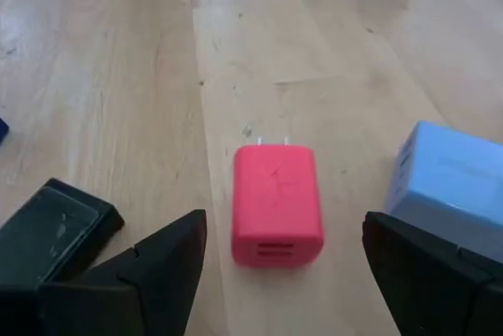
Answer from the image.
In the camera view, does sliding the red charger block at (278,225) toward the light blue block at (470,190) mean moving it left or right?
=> right
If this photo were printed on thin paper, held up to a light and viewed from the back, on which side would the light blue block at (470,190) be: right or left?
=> left
